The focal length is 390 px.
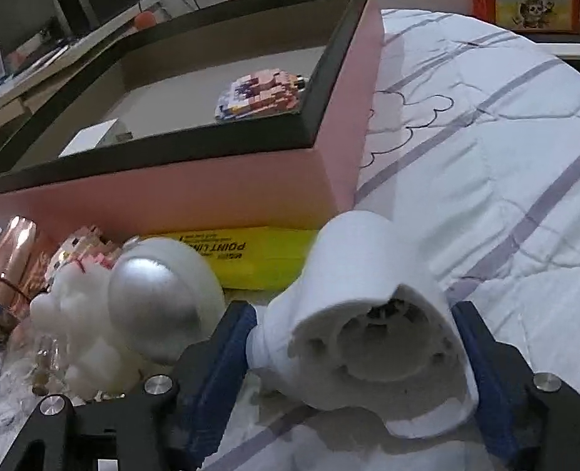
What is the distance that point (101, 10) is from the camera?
975mm

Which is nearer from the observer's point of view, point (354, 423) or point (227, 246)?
point (354, 423)

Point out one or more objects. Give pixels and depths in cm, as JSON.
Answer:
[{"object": "pink box", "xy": [206, 184], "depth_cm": 14.5}]

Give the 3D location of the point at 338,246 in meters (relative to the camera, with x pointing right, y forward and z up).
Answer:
(0.013, 0.100, -0.003)

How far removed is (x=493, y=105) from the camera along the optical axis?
0.178 m

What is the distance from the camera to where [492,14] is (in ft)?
2.753

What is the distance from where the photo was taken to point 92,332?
0.381 feet

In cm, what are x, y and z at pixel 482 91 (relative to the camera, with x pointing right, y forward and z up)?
(10.8, 19.0, 8.3)

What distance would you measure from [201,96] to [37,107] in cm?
105.5

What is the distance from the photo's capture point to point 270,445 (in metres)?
0.104

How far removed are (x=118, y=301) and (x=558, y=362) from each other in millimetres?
136

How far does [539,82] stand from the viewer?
0.181 m

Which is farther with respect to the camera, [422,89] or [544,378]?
[422,89]

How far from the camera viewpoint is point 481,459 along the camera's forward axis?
0.080m

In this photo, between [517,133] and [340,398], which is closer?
[340,398]

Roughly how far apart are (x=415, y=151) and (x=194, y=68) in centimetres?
25.5

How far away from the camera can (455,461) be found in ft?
0.271

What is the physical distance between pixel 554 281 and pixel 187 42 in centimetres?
35.7
